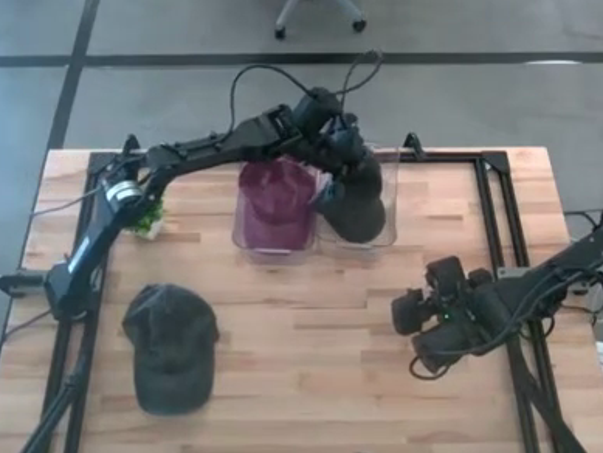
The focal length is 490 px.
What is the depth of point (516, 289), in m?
0.671
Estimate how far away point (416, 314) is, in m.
0.823
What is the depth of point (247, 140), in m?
0.814
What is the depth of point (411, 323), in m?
0.824
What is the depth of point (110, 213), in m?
0.780
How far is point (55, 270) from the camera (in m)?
0.919
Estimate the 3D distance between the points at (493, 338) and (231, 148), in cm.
49.9
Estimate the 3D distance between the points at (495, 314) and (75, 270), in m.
0.695
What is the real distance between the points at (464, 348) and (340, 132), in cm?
41.8
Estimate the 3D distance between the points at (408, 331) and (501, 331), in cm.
18.7
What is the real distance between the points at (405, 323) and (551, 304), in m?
0.279
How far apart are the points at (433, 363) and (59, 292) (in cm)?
66.3
